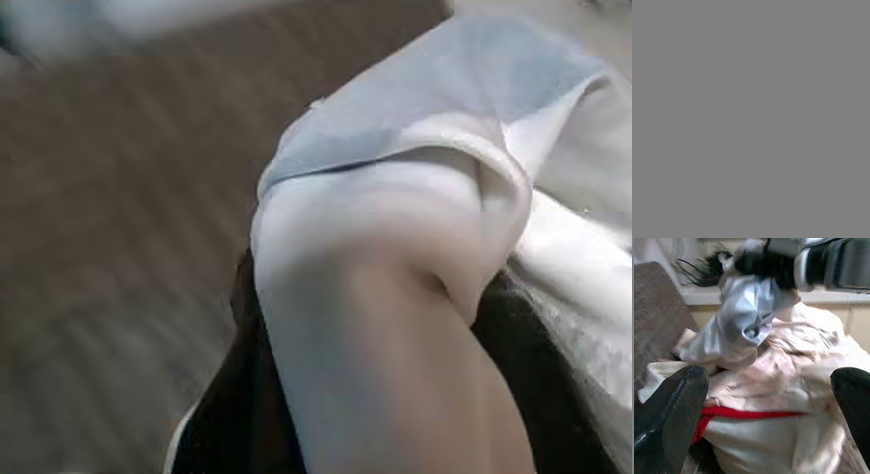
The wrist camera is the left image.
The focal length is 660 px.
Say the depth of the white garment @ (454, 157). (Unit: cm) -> around 7 centimeters
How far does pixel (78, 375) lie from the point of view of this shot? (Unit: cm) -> around 31 centimeters
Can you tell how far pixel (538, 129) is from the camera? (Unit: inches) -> around 3 inches
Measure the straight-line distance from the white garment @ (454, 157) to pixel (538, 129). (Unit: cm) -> around 2 centimeters
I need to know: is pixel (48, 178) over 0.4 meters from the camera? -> no
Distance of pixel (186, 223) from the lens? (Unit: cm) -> around 34 centimeters
